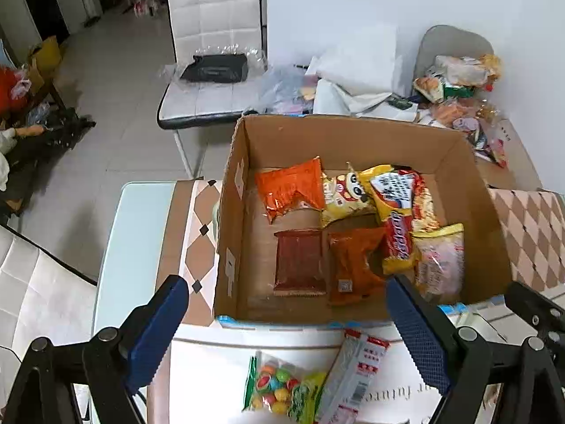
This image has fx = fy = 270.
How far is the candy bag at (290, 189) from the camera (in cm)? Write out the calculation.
True size ≈ 8.1 cm
Edges: (261, 197), (321, 182)
Size in the image = √((321 − 261)² + (197 − 182)²) = 62 px
Depth = focal length × true size ÷ size in the image = 270 × 8.1 ÷ 62 = 35.3 cm
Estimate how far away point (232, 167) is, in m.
0.304
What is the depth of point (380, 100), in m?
0.843
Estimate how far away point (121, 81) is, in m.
1.653
